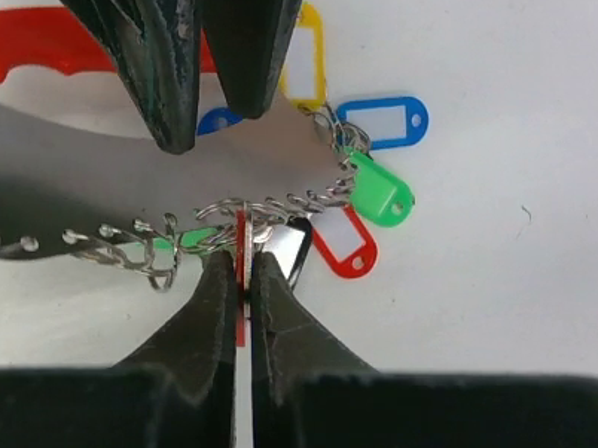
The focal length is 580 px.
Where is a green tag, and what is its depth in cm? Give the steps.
Pixel: (381, 198)
Edge pixels: (358, 213), (389, 171)
Apparent size = √((389 − 358)² + (213 − 171)²) = 52 px
Physical size ≈ 2.3 cm
Distance = focal length × physical size / apparent size = 580 × 2.3 / 52 = 25.7 cm
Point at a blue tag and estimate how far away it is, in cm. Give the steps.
Pixel: (384, 128)
Edge pixels: (381, 99), (385, 148)
Apparent size = √((385 − 381)² + (148 − 99)²) = 49 px
Physical size ≈ 2.2 cm
Distance = focal length × physical size / apparent size = 580 × 2.2 / 49 = 26.0 cm
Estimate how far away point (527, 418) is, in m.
0.032
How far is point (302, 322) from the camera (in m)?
0.097
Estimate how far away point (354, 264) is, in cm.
25.5
